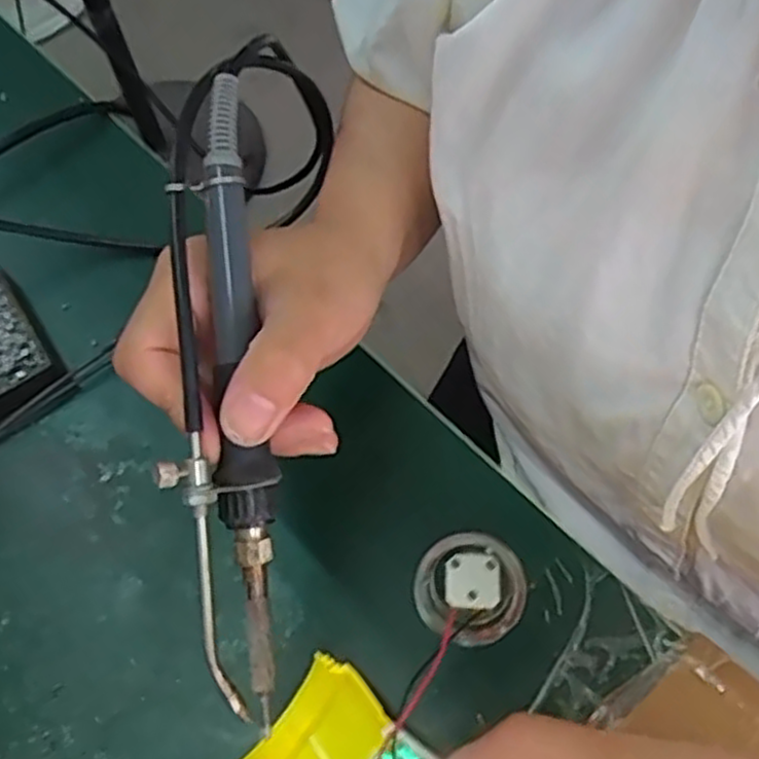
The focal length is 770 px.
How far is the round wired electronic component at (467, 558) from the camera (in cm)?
30.8
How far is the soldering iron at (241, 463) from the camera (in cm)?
24.6
